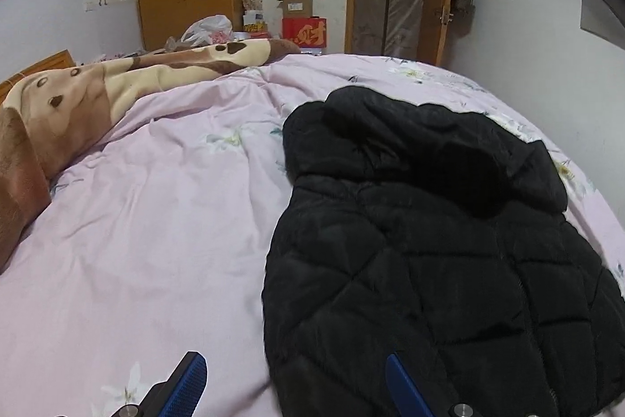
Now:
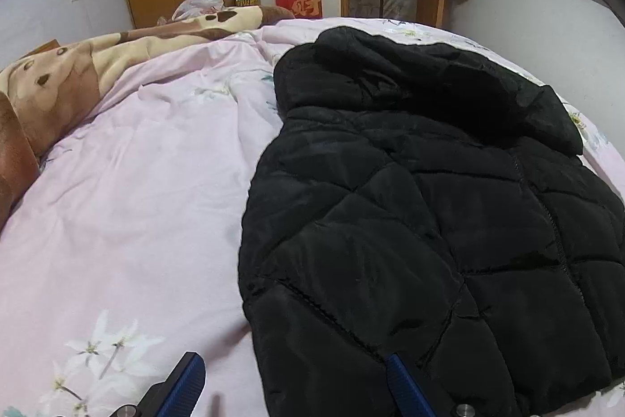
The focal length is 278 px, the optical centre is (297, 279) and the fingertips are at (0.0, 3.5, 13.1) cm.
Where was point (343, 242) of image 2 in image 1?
[347, 323]
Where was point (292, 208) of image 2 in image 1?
[305, 293]
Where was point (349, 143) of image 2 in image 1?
[351, 227]
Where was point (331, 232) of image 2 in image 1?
[338, 315]
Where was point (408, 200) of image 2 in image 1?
[398, 283]
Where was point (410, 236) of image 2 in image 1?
[397, 318]
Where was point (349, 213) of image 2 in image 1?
[351, 300]
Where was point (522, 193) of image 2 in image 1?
[497, 269]
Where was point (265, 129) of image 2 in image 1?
[276, 195]
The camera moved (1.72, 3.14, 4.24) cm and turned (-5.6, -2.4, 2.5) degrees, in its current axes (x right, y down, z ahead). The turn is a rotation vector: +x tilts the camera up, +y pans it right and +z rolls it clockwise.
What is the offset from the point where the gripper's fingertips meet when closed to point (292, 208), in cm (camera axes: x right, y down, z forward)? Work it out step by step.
In image 1: (305, 293)
Lens distortion: small
With the camera's turn undone = (305, 293) rotated by (5.6, 2.4, -2.5) degrees = (317, 265)
Disparity in y = 265 - 208 = 57 px
Pixels from centre = 265 - 279 = -14 px
Depth = (focal length * move down - pixels from centre * move ahead) / disparity = (278 * 3.14 - (-14) * 4.24) / 57 = (872.92 - (-59.36)) / 57 = 932.28 / 57 = 16.4 cm
Right of the camera = (x - centre x) * depth / focal length = (292 - 297) * 16.4 / 278 = -0.3 cm
Down from the camera = (y - centre y) * depth / focal length = (208 - 279) * 16.4 / 278 = -4.2 cm
Offset = (right, down, depth) - fingertips = (-0.3, -4.2, 16.4) - (0.0, 3.5, 13.1) = (-0.3, -7.7, 3.3) cm
Between the fingers? no
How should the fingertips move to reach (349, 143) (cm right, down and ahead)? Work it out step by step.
In image 1: (351, 227)
Lens distortion: too large to triangulate
Depth ~ 19.9 cm
Right of the camera ~ 4.1 cm
Down from the camera ~ -10.8 cm
Offset = (right, down, depth) - fingertips = (4.1, -10.8, 19.9) - (0.0, 3.5, 13.1) = (4.1, -14.3, 6.8) cm
Between the fingers? no
